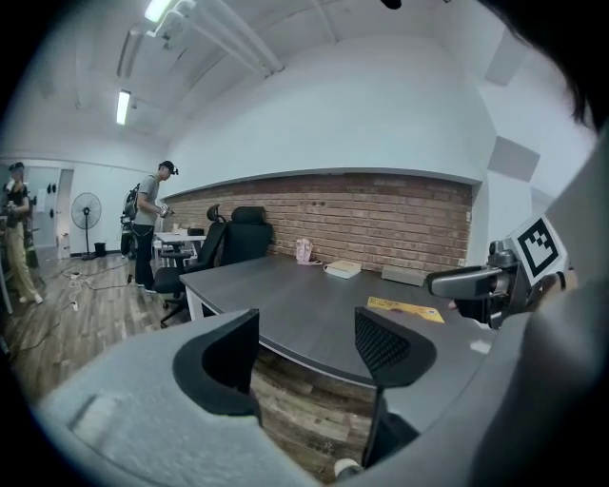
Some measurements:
Am I right that the spot at pixel (414, 288) is closer to the camera than the spot at pixel (227, 320), or not? Yes or no?
Answer:
No.
How much distance separates the camera from the spot at pixel (381, 210)? Tell me briefly.
Answer:
It's about 89.3 cm away.
What distance is the spot at pixel (180, 262) from the camera at? Tell me briefly.
Answer:
The camera is 91.3 cm from the spot at pixel (180, 262).
